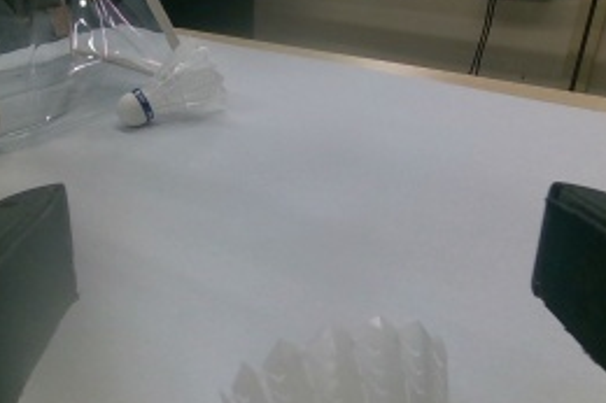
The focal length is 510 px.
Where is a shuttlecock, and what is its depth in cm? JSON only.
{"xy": [185, 92], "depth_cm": 40.1}
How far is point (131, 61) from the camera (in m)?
0.504
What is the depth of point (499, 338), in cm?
18.7
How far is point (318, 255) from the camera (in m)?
0.237
